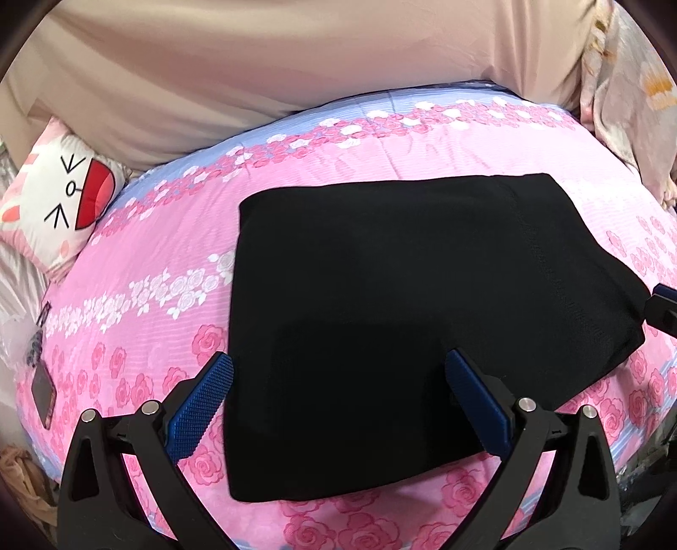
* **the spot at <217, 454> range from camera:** 14.0 cm
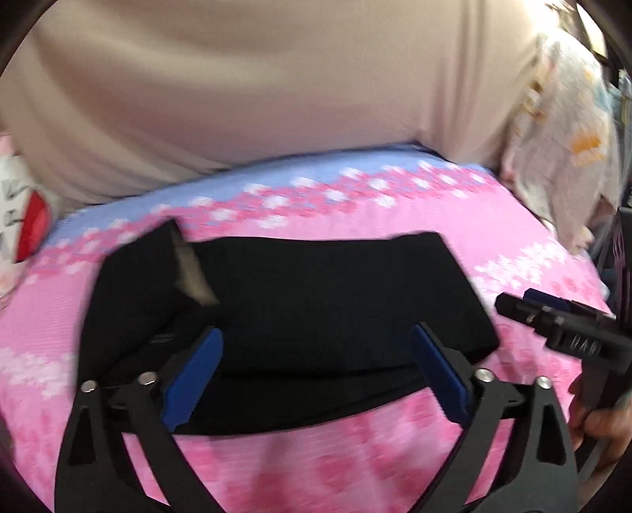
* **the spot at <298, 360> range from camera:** 19.1 cm
